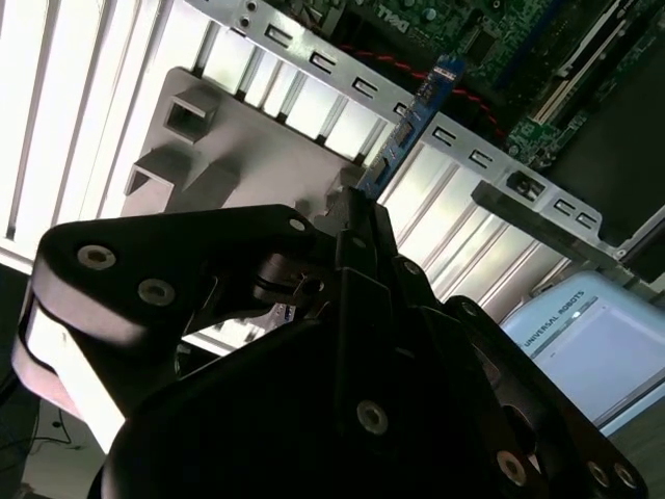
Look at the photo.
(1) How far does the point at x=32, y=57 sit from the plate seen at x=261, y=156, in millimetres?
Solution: 206 millimeters.
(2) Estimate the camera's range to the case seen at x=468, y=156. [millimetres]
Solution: 200 millimeters.
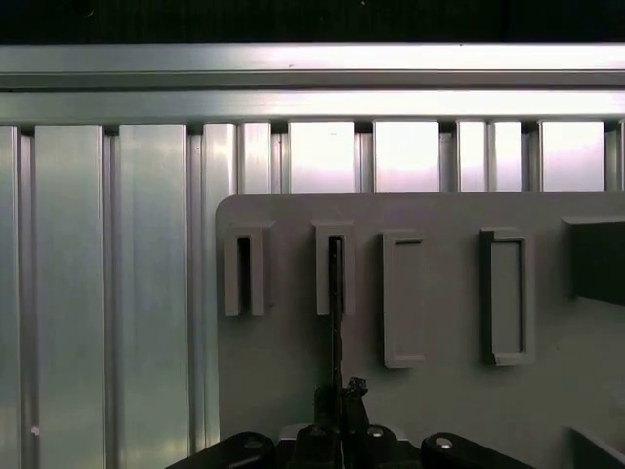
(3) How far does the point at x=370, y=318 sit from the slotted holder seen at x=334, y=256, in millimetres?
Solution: 39 millimeters.
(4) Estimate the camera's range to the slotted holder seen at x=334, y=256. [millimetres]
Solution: 155 millimeters.
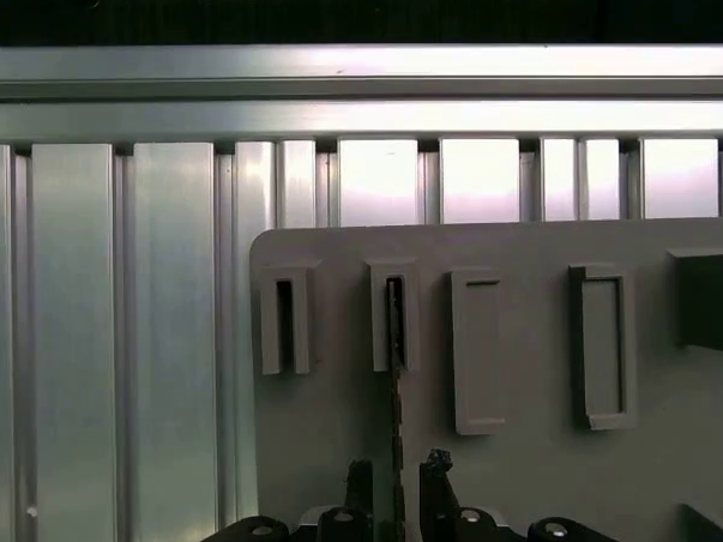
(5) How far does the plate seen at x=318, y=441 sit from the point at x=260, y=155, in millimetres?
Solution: 112 millimeters.
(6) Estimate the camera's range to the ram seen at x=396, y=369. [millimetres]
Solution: 157 millimeters.
